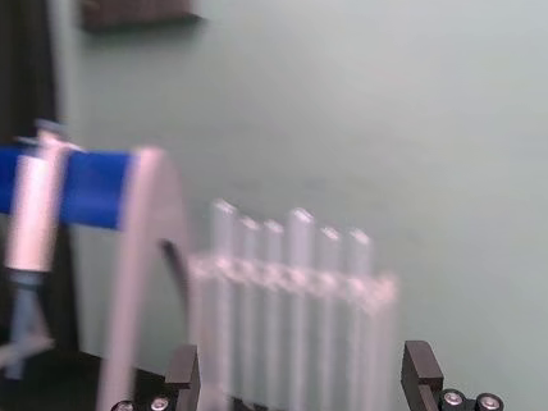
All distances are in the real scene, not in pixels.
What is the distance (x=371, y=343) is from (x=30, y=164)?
331 millimetres

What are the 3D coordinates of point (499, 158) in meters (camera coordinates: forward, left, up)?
(0.654, -0.292, 0.061)

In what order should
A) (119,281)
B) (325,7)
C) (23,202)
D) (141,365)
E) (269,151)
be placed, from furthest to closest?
(141,365)
(269,151)
(325,7)
(23,202)
(119,281)

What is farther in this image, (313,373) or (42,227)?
(313,373)

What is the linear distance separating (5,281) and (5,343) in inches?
13.15

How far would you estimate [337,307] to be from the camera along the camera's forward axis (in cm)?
78.1

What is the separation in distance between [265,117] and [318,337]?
35.7 centimetres

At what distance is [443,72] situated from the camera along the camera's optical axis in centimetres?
67.2

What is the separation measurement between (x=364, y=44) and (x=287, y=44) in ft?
0.402

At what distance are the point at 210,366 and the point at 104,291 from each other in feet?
2.184

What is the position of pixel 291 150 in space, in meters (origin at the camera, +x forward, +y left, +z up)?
(0.792, -0.027, 0.086)

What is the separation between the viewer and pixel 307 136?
77.5 centimetres

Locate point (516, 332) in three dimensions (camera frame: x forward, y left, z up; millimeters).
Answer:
(678, -324, -169)

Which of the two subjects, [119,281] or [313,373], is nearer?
[119,281]

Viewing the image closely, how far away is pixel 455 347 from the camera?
719mm

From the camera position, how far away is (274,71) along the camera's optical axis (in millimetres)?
788

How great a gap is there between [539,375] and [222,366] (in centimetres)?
46.9

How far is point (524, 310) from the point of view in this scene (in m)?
0.670

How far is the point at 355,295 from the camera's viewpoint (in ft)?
1.153

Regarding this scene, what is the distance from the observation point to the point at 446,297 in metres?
0.714

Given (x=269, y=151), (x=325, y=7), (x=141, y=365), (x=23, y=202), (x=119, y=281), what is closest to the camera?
(x=119, y=281)

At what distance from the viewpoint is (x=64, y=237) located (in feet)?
3.222
